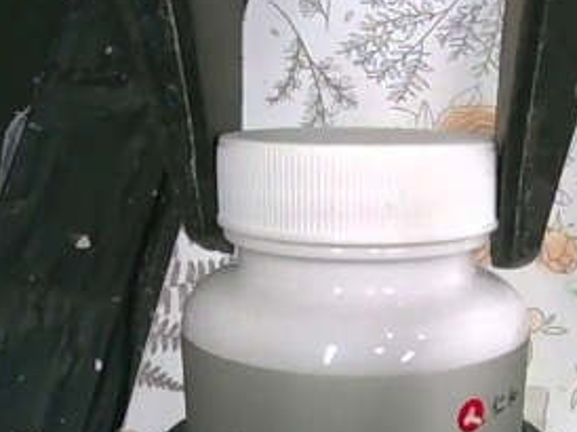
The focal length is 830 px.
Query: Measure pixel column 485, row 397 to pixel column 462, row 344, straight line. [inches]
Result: 0.3 inches
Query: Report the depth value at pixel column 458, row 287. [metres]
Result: 0.106 metres
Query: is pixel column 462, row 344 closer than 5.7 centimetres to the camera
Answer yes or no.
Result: no
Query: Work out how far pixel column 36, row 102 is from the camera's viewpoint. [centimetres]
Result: 37.3 centimetres
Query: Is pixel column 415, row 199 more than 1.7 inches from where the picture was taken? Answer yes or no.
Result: yes
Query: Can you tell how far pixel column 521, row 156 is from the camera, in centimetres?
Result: 10.8 centimetres
